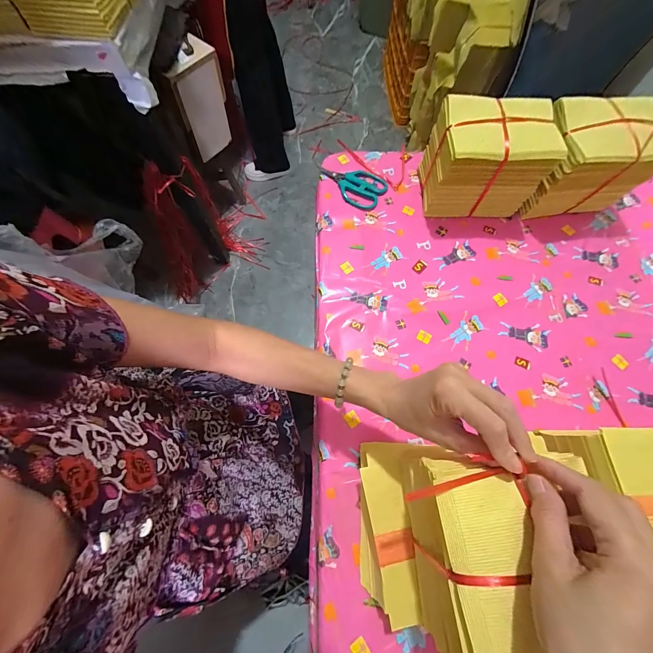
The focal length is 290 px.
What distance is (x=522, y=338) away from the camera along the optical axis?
470mm

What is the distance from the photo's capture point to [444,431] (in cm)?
25.6

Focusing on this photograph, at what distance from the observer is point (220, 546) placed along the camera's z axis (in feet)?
1.347

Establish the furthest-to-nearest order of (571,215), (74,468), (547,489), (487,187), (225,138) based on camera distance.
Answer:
(225,138)
(571,215)
(487,187)
(547,489)
(74,468)

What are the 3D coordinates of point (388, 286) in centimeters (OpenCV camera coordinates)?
(10.5, -6.8, 49.8)

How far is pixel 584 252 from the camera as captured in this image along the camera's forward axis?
1.728 ft

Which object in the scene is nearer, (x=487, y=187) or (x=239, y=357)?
(x=239, y=357)

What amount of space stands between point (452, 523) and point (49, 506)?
266 mm

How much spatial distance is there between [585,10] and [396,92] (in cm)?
93.1

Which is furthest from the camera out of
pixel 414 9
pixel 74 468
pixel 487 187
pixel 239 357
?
pixel 414 9

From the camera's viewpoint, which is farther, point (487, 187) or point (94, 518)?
point (487, 187)

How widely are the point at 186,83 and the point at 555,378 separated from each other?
1212mm

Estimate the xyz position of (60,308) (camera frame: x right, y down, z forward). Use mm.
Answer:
(-190, -13, 210)

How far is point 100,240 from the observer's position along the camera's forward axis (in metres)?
0.827

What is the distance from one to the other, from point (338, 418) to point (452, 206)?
41.1 centimetres

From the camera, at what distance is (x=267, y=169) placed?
4.971ft

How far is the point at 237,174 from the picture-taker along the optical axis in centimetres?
152.9

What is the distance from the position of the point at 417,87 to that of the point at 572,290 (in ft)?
4.506

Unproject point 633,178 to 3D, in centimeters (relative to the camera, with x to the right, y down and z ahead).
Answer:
(48.2, -23.3, 46.3)

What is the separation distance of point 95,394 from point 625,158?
711 millimetres

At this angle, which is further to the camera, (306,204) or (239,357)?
(306,204)

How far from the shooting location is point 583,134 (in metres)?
0.444

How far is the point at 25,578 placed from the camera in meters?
0.149
